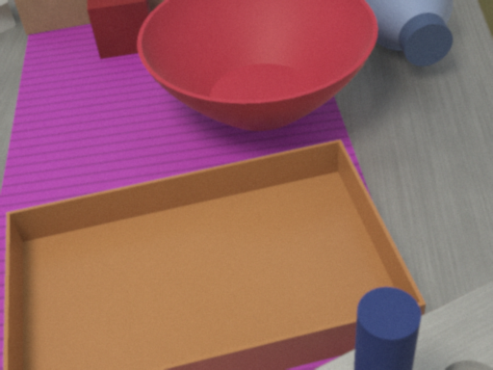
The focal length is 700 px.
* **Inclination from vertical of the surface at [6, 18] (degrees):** 0
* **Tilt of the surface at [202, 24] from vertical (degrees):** 36
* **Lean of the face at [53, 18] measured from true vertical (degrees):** 0
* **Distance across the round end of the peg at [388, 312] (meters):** 0.017
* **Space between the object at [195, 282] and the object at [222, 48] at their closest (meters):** 0.019
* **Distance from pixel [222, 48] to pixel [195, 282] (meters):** 0.179
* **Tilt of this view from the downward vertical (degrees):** 46
